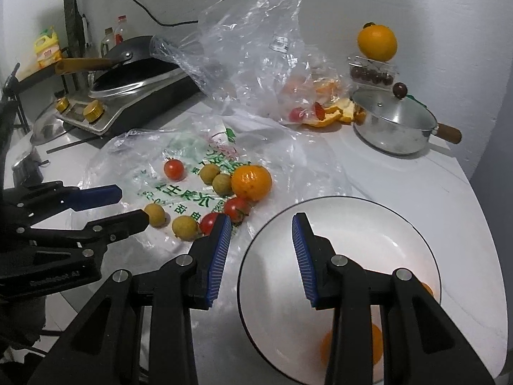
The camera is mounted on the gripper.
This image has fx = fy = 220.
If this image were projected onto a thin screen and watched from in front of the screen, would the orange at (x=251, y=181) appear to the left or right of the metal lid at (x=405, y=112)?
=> Left.
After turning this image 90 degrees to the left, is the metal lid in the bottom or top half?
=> Top.
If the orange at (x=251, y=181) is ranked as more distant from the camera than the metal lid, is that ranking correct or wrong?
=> Wrong.
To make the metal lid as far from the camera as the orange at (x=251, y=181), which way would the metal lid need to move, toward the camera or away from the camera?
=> Toward the camera.
